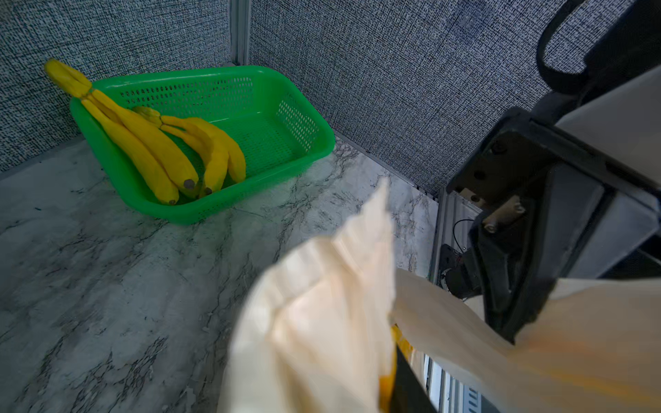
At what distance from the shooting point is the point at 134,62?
44.1 centimetres

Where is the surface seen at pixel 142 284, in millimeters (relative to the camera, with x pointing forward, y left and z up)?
(324, 275, -96)

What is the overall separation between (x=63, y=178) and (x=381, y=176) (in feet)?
2.005

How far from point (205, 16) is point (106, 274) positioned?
53.9 cm

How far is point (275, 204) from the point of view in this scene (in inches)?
18.40

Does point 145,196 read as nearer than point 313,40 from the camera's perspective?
Yes

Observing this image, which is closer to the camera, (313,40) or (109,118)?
(109,118)

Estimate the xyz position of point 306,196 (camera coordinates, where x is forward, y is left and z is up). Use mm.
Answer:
(506, 67, 29)

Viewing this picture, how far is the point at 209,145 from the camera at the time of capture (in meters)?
0.410

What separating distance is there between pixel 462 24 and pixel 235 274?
622 millimetres

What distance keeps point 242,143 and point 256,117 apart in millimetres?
93

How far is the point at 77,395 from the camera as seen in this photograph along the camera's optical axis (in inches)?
10.05

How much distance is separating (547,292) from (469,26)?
569 mm

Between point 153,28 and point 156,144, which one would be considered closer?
point 156,144

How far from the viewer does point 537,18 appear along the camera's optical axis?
0.426m

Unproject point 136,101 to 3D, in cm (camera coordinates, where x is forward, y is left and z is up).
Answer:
(39.0, 34.1, 17.4)

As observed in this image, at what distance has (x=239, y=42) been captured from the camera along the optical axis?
63.5cm

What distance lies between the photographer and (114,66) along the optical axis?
16.40 inches

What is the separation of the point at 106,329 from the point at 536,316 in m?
0.428

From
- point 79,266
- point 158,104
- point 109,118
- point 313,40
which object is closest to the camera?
point 79,266

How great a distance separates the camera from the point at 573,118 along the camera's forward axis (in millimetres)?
108

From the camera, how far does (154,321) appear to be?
0.310m

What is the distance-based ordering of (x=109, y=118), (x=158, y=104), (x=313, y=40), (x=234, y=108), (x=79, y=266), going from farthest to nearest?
(x=313, y=40) → (x=234, y=108) → (x=158, y=104) → (x=109, y=118) → (x=79, y=266)
